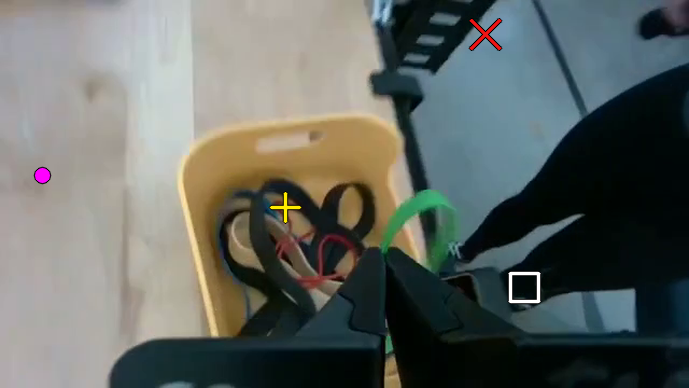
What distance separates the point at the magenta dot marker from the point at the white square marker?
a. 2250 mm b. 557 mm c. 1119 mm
c.
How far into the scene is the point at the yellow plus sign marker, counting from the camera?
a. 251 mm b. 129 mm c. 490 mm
a.
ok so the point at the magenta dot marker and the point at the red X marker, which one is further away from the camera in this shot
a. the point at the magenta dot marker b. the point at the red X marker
b.
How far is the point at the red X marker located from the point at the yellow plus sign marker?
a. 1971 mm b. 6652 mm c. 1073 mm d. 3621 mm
a.
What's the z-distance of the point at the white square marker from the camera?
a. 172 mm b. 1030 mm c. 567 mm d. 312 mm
b.
